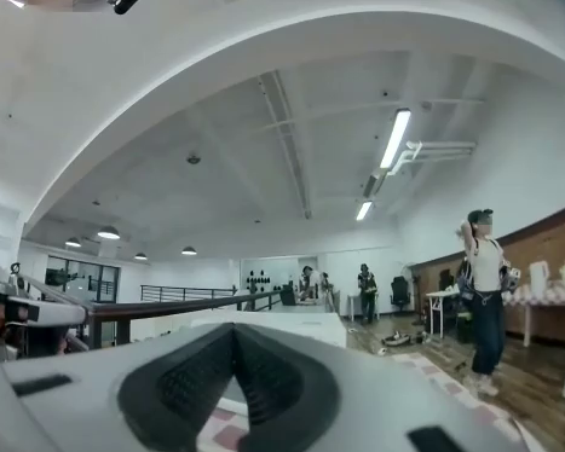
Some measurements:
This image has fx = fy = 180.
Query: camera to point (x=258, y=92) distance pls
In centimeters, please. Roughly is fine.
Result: 218
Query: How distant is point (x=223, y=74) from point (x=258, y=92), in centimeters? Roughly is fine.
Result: 172
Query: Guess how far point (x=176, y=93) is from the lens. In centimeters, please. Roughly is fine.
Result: 80
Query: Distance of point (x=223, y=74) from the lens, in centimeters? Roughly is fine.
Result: 78
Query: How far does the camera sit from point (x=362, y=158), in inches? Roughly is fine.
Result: 145
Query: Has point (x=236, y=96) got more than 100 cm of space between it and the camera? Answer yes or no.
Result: yes
